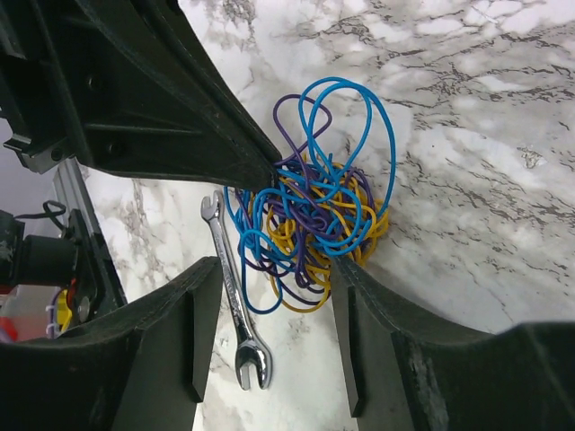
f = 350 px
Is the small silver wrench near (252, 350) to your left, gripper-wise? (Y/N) Y
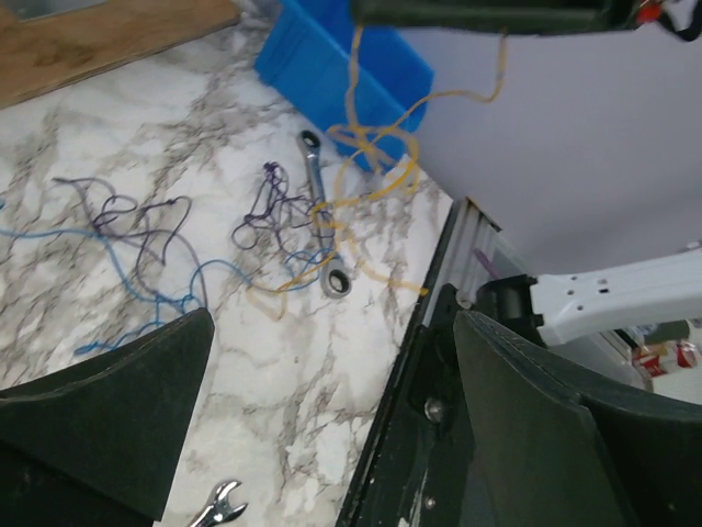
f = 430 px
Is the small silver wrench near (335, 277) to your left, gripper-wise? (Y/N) Y
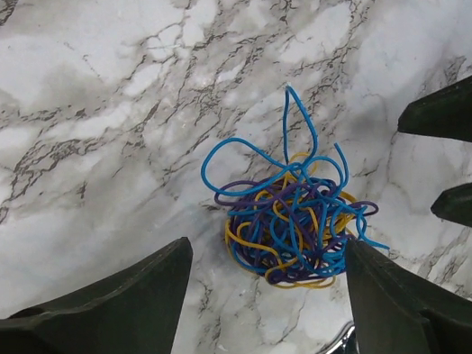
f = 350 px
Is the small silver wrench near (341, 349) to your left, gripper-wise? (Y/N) N
